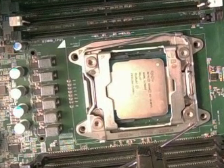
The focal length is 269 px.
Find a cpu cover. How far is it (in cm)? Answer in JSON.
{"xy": [185, 84], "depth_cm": 20.2}
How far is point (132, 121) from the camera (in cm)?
20.3
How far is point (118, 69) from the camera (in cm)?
19.8
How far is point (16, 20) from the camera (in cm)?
18.6
